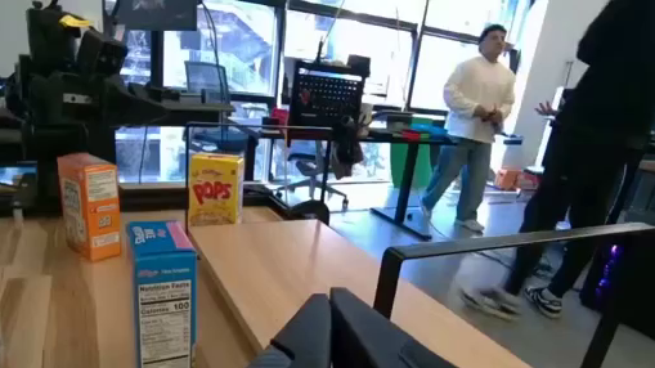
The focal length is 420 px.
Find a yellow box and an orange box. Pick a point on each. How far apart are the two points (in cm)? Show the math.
Yellow box: pixel (216, 169), depth ≈ 56.2 cm
Orange box: pixel (88, 175), depth ≈ 49.2 cm
Offset in the image plane ≈ 14.2 cm
Depth offset = 56.2 − 49.2 = 7.0 cm
Total distance = √(offset in the image plane² + depth offset²) = √(14.2² + 7.0²) = 15.8 cm
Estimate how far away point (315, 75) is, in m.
2.424
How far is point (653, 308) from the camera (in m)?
2.231
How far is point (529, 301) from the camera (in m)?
2.453
